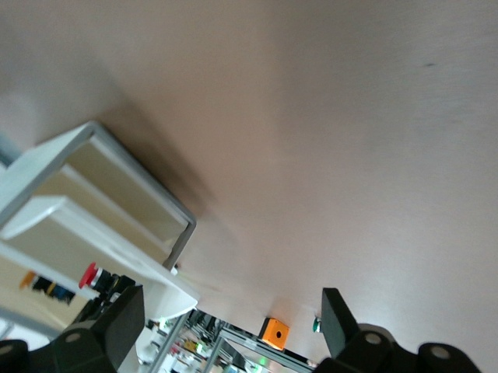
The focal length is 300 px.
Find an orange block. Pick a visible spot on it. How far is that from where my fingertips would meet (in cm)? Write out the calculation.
Where the fingertips would meet: pixel (232, 303), depth ≈ 16.4 cm
Orange block: pixel (274, 333), depth ≈ 103.9 cm
Forward = object depth - fingertip depth = 103.9 - 16.4 = 87.5 cm
Right of the fingertips ≈ 8.9 cm
Down from the fingertips ≈ 43.6 cm
Total distance = √(forward² + right² + down²) = √(87.5² + 8.9² + 43.6²) = 98.2 cm
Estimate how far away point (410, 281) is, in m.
0.461
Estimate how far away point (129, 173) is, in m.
0.537
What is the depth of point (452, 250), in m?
0.362
